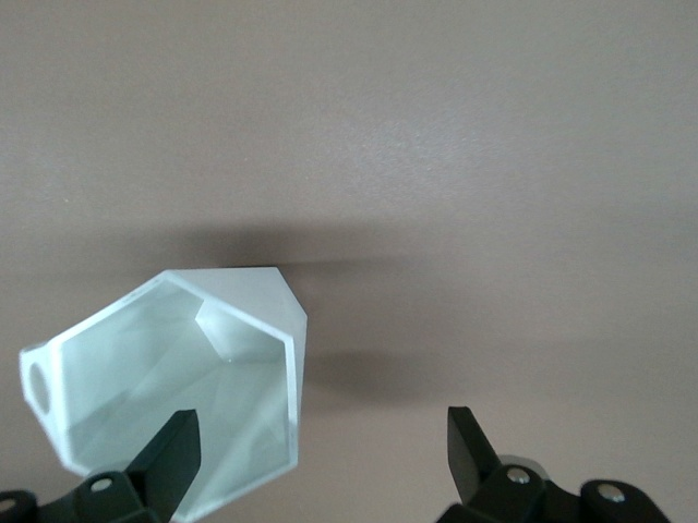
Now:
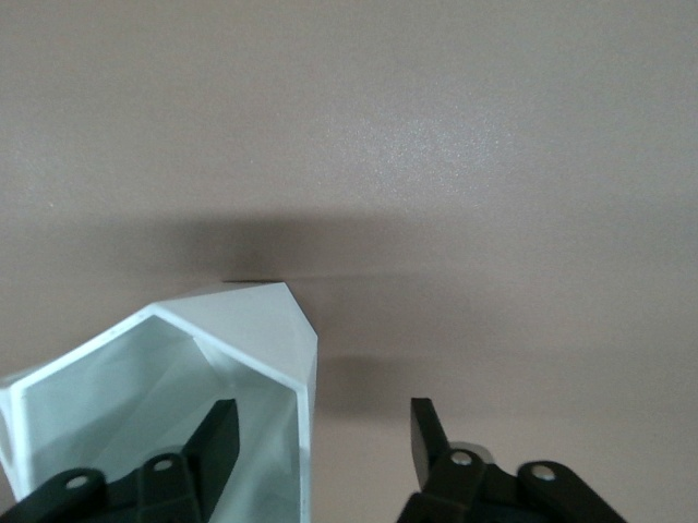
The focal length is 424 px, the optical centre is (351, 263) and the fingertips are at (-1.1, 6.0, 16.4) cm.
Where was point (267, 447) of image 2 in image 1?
[260, 414]
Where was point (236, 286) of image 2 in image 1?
[234, 267]
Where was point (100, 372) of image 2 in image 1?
[118, 339]
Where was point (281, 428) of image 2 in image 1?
[275, 398]
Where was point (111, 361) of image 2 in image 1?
[127, 329]
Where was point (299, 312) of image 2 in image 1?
[290, 293]
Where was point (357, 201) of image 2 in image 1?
[340, 193]
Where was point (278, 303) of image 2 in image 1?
[272, 281]
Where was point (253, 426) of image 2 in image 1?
[246, 400]
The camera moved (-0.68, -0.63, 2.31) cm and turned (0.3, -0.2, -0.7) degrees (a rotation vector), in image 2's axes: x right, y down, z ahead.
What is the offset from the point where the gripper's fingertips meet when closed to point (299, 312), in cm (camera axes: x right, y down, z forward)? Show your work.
In image 1: (290, 293)
Lens distortion: small
With the camera's turn undone = (290, 293) rotated by (-0.3, 0.2, 0.7) degrees = (291, 294)
Parallax in y = 294 - 312 = -18 px
Pixels from centre = 294 - 263 = 31 px
Depth = (focal length × move down - pixels from centre × move ahead) / parallax = (424 × (-0.63) - 31 × 2.31) / (-18) = (-267.12 - 71.61) / (-18) = -338.73 / (-18) = 18.8 cm
Right of the camera = (x - centre x) × depth / focal length = (299 - 351) × 18.8 / 424 = -2.3 cm
Down from the camera = (y - centre y) × depth / focal length = (312 - 263) × 18.8 / 424 = 2.2 cm
Offset = (right, down, depth) - fingertips = (-2.3, 2.2, 18.8) - (-1.1, 6.0, 16.4) = (-1.2, -3.8, 2.4) cm
Between the fingers? no
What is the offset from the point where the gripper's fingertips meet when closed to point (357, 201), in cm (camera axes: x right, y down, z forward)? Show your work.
In image 1: (340, 193)
Lens distortion: small, but the shift is too small to rely on once the turn is undone
Depth ≈ 19.7 cm
Right of the camera = (x - centre x) × depth / focal length = (357 - 351) × 19.7 / 424 = 0.3 cm
Down from the camera = (y - centre y) × depth / focal length = (201 - 263) × 19.7 / 424 = -2.9 cm
Offset = (right, down, depth) - fingertips = (0.3, -2.9, 19.7) - (-1.1, 6.0, 16.4) = (1.4, -8.9, 3.3) cm
Between the fingers? no
